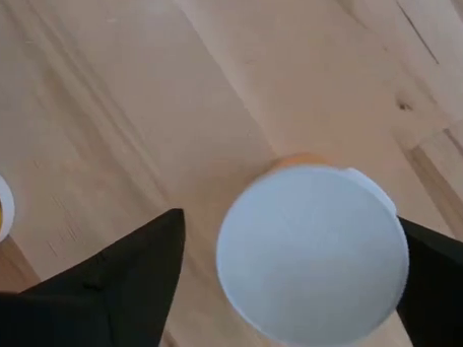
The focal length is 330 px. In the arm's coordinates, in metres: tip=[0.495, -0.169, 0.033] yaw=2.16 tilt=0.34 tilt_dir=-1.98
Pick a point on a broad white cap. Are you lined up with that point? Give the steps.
Broad white cap: pixel (311, 251)
Spot straight below the gripper: (281, 221)
Error right in the image ≈ 0.011 m
Error up in the image ≈ 0.001 m
Image right, in the arm's axes = (cos(yaw), sin(yaw)) = (cos(2.16), sin(2.16)) = (-0.556, 0.831)
Image up, in the arm's axes = (-sin(yaw), cos(yaw)) = (-0.831, -0.556)
Move = error right * image right + error up * image up = 0.011 * (-0.556, 0.831) + 0.001 * (-0.831, -0.556) = (-0.007, 0.009) m
Goal = tip + move = (0.495, -0.169) + (-0.007, 0.009) = (0.488, -0.160) m
Length of the move = sqrt((-0.007)^2 + 0.009^2) = 0.011 m
Lined up (within 0.02 m)? 0.011 < 0.02, so yes
